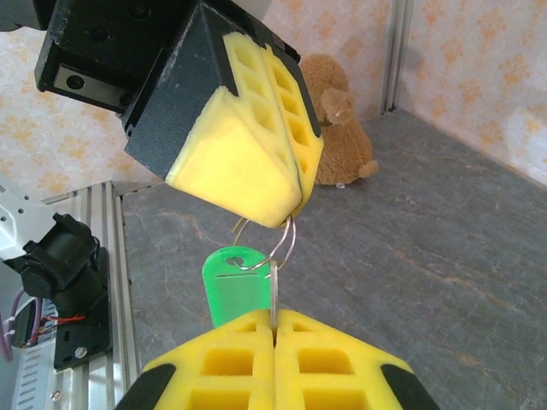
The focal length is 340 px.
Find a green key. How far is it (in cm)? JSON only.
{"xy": [236, 292], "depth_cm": 11.8}
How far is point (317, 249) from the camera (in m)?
0.531
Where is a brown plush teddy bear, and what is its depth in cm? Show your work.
Location: (346, 161)
Edges: (332, 57), (348, 183)
Size in pixels = √((348 − 332)² + (183 − 57)²) = 127 px
Actual size ≈ 22.0 cm
Distance from the camera = focal length × actual size / size in pixels = 340 × 22.0 / 127 = 58.9 cm
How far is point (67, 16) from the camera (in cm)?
10.7
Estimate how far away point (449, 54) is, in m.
0.699
